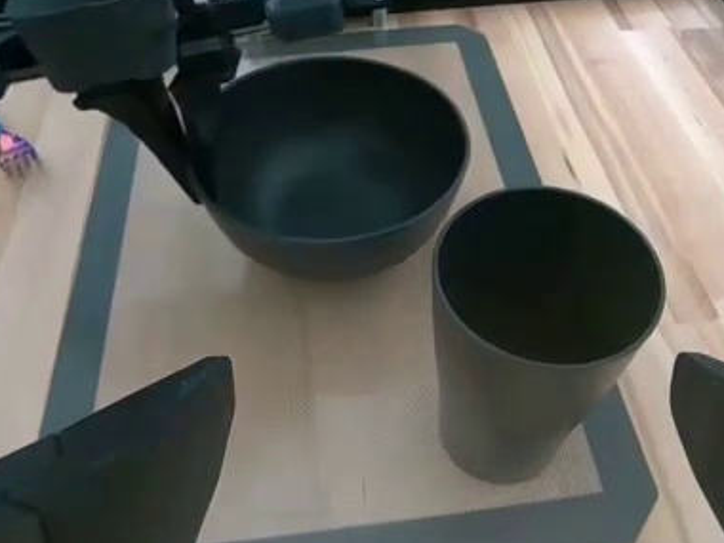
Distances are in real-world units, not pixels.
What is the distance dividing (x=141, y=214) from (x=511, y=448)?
27.6 cm

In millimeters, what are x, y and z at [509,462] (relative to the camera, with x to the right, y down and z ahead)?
(64, 82, 262)

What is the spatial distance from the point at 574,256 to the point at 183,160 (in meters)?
0.200

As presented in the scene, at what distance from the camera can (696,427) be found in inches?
3.80

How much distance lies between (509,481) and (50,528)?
254 millimetres

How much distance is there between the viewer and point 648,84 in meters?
0.462

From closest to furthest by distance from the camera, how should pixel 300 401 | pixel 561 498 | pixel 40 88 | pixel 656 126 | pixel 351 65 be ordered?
pixel 561 498 → pixel 300 401 → pixel 351 65 → pixel 656 126 → pixel 40 88

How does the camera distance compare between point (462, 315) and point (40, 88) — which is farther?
point (40, 88)

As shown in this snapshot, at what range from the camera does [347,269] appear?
0.321m

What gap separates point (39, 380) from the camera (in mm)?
336

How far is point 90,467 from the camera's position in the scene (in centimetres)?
6.9

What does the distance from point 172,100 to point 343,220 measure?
116 millimetres

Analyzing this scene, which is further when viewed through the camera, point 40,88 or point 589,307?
point 40,88

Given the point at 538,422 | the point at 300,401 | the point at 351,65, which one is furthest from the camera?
the point at 351,65

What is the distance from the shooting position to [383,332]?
0.342m

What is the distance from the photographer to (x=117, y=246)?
389 millimetres

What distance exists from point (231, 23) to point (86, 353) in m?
0.190

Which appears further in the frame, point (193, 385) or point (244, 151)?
point (244, 151)

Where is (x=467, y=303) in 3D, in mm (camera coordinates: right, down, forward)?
(44, 13, 254)

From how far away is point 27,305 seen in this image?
365 millimetres

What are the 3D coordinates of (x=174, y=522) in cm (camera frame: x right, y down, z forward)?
(-2.6, 3.5, 8.7)

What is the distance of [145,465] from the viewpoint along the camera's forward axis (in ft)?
0.258
